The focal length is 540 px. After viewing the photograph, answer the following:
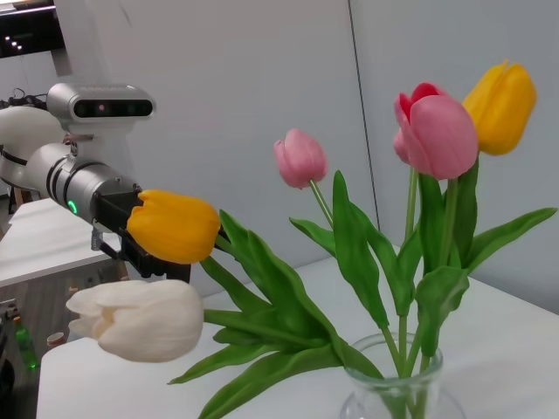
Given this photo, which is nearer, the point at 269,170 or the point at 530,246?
the point at 530,246

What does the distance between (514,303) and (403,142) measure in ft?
1.45

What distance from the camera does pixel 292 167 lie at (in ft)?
1.27

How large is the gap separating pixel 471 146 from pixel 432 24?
0.58m

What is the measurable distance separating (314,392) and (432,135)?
14.50 inches

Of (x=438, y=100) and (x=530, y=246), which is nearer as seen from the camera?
(x=438, y=100)

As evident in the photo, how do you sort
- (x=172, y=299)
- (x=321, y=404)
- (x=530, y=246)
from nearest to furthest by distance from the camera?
(x=172, y=299)
(x=321, y=404)
(x=530, y=246)

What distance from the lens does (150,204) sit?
267 millimetres

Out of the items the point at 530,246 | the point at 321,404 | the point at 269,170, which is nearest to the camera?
the point at 321,404

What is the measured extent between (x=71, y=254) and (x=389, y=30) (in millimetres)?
799

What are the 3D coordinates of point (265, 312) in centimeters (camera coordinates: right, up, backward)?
(0.0, -5.9, -29.7)

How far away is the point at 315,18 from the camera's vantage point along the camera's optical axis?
0.87 metres

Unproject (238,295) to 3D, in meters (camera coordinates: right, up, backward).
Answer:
(-0.015, -0.051, -0.306)

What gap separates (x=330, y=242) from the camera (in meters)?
0.37

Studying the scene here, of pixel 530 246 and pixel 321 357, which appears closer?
pixel 321 357

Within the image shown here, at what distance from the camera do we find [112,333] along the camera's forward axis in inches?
8.86

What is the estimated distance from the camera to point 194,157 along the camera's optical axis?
2.722 feet

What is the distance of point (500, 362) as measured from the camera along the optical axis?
0.53 m

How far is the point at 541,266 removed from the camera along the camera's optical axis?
682mm

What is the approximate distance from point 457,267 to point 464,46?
53.1 cm

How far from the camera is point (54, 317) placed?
2.07m

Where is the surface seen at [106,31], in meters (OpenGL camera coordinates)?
(-0.212, 0.231, -0.729)

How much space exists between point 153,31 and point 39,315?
167.2 cm
